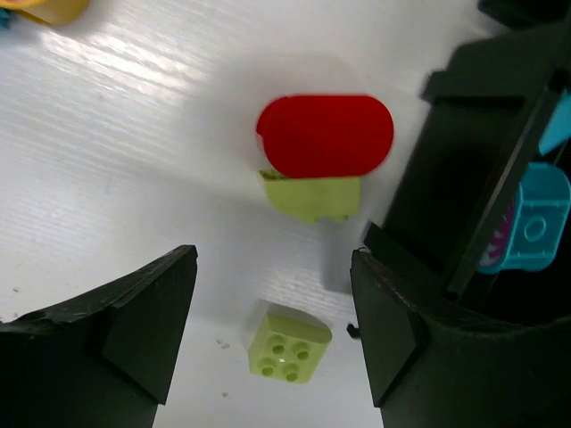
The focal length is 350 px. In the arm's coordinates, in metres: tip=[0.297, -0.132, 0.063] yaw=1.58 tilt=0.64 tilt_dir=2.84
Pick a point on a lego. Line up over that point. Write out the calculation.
Lego: at (288, 347)
Going straight down, the gripper lands at: (254, 221)
Error right in the picture: about 0.016 m
Error up in the picture: about -0.074 m
Picture right, in the arm's axes = (cos(yaw), sin(yaw)) = (cos(1.58), sin(1.58)) = (-0.009, 1.000)
Picture up, in the arm's axes = (-sin(yaw), cos(yaw)) = (-1.000, -0.009)
Move = error right * picture right + error up * picture up = 0.016 * (-0.009, 1.000) + (-0.074) * (-1.000, -0.009) = (0.074, 0.017) m
New position = tip + move = (0.297, -0.132) + (0.074, 0.017) = (0.371, -0.115) m
Length of the move = sqrt(0.074^2 + 0.017^2) = 0.076 m
Already lined up (within 0.02 m)? 0.076 >= 0.02, so no
